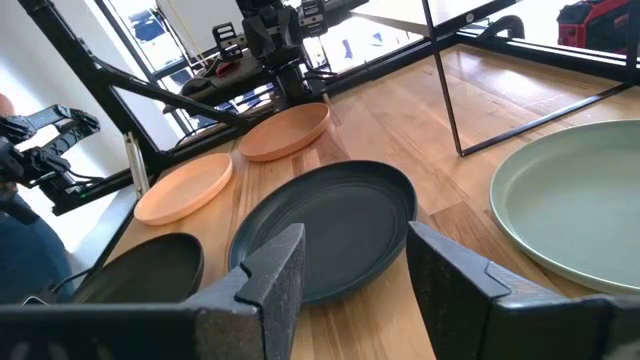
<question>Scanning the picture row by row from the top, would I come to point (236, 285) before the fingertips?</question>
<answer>No.</answer>
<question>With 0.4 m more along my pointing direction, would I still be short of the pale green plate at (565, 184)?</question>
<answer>No.</answer>
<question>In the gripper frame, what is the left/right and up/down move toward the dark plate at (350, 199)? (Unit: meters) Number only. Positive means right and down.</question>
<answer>0.017, 0.095</answer>
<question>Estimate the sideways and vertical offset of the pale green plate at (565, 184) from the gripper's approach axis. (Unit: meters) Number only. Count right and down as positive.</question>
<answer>0.200, 0.047</answer>
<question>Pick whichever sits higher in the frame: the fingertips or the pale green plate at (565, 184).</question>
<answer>The pale green plate at (565, 184).</answer>
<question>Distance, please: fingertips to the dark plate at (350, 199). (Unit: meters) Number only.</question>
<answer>0.262</answer>
